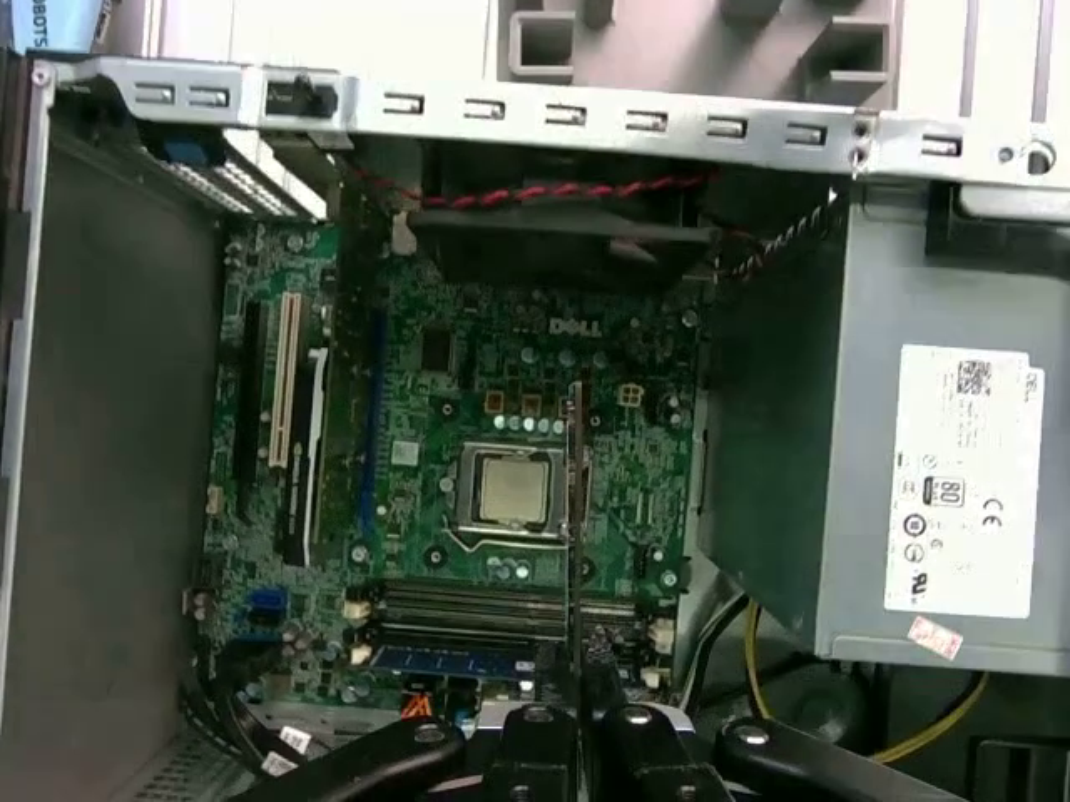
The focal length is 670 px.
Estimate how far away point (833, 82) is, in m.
0.307
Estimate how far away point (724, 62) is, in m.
0.343
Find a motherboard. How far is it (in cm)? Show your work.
Position in the image: (388, 517)
Edge pixels: (212, 456), (687, 495)
Apparent size = sqrt((687 - 212)^2 + (495 - 456)^2) = 477 px
Actual size ≈ 24.3 cm
Distance = focal length * actual size / apparent size = 670 * 24.3 / 477 = 34.1 cm
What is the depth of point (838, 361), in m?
0.194
